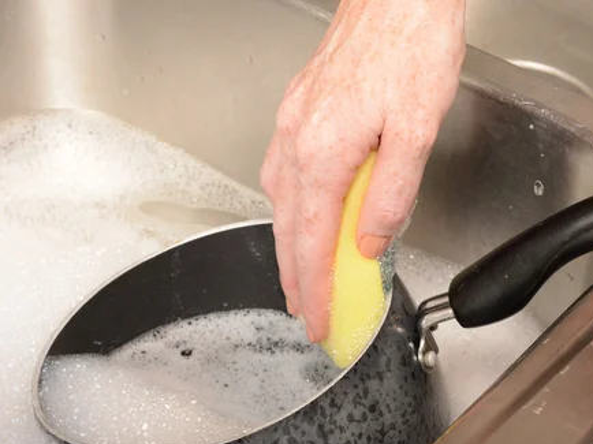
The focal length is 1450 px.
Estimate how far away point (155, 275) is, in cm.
70.5
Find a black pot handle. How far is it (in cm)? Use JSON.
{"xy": [540, 257], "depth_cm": 61.3}
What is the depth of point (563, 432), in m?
0.557
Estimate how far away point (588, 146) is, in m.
0.733
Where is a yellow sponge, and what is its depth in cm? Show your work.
Pixel: (354, 283)
Endpoints: (349, 365), (373, 152)
Span in pixels = sqrt((373 - 349)^2 + (365 - 152)^2) = 214 px
True span: about 9.5 cm
Distance = focal length * true span / span in pixels = 1450 * 9.5 / 214 = 64.4 cm
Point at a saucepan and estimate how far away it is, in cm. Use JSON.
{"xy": [340, 402], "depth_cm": 60.6}
